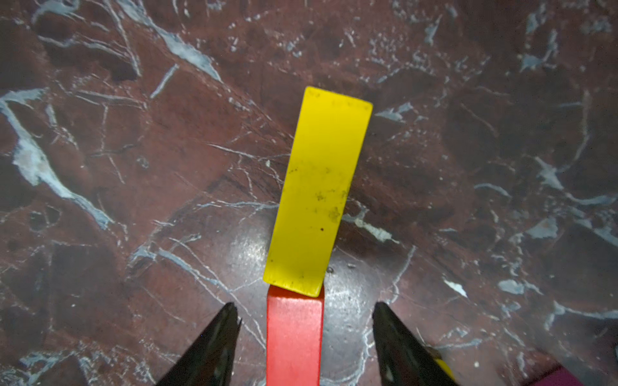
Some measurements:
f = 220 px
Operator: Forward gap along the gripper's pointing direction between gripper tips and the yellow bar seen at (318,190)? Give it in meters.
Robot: 0.027 m ahead.
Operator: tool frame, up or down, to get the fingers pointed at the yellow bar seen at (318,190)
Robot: You'd move up.
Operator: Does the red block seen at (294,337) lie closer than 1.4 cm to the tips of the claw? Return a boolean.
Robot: False
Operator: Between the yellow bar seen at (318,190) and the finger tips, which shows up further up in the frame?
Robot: The yellow bar seen at (318,190) is further up in the frame.
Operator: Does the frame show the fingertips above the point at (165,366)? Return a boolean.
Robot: True.
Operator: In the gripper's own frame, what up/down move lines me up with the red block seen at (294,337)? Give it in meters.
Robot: The gripper should go 0.027 m down.
